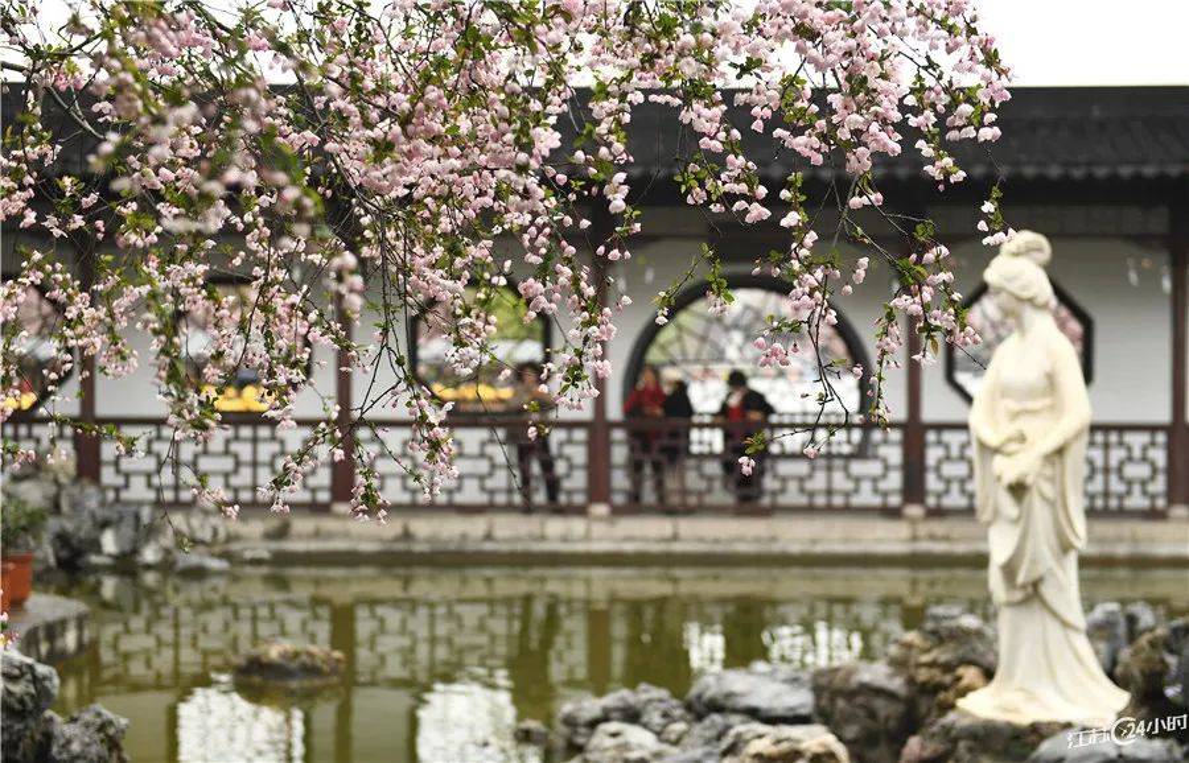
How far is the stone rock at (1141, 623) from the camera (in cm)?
1047.7
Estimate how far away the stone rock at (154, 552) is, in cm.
1729.7
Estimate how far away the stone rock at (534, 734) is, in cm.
1002.3
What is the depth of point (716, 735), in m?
9.594
